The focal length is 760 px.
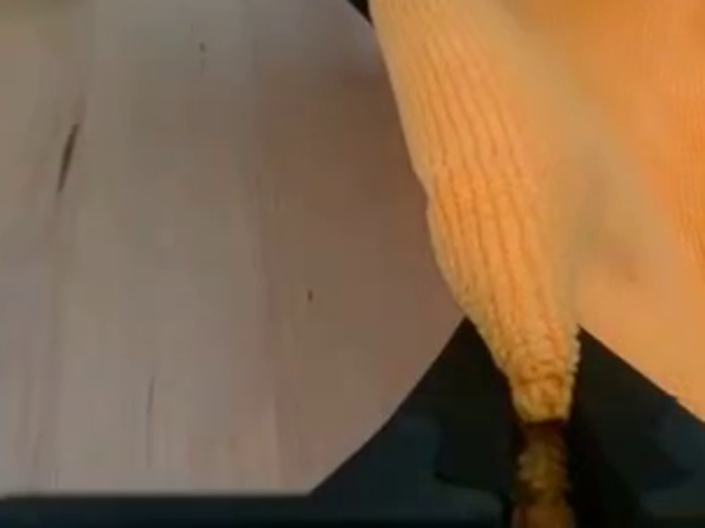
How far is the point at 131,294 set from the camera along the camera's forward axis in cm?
19.8

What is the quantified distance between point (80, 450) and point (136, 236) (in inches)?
2.23

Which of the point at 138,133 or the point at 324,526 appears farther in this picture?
the point at 138,133

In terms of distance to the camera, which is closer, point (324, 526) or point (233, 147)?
point (324, 526)

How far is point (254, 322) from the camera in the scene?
0.191 meters

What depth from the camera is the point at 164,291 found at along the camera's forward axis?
197 millimetres

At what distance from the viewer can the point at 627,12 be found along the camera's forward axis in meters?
0.207

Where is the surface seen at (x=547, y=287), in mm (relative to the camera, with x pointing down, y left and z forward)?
(3, -23, 88)

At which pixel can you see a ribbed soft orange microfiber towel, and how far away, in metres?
(687,150), 0.189 metres

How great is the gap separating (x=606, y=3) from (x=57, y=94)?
0.166 metres

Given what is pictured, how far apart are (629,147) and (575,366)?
0.404 feet

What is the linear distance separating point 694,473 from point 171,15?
0.769ft

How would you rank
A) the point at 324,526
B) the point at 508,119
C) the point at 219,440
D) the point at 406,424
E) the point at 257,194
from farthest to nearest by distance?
the point at 257,194 → the point at 219,440 → the point at 508,119 → the point at 406,424 → the point at 324,526

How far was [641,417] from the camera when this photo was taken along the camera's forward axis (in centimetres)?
6.8

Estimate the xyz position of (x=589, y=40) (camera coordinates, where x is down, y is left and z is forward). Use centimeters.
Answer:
(-6.3, -6.6, 20.2)

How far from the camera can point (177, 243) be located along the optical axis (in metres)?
0.205

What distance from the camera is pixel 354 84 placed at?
231 millimetres

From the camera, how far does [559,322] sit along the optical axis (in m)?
0.086
